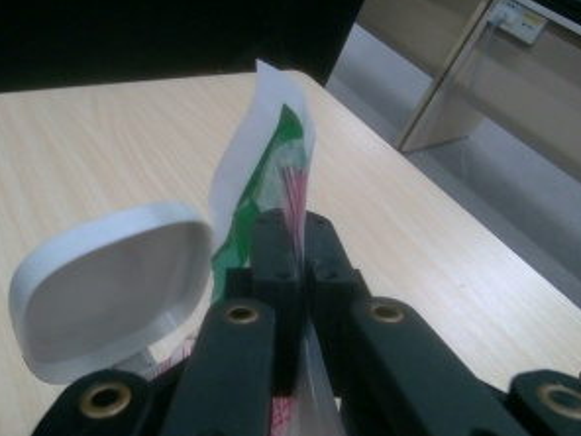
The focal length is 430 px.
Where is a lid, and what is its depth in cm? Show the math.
Position in the image: (110, 293)
Edges: (17, 334), (211, 237)
Apparent span = sqrt((211 - 17)^2 + (334 - 237)^2) = 217 px
Physical span: about 7.2 cm
Distance from the camera = focal length * physical span / apparent span = 430 * 7.2 / 217 = 14.3 cm
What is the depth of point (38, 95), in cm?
45.7
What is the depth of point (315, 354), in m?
0.076
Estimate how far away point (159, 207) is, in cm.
14.4
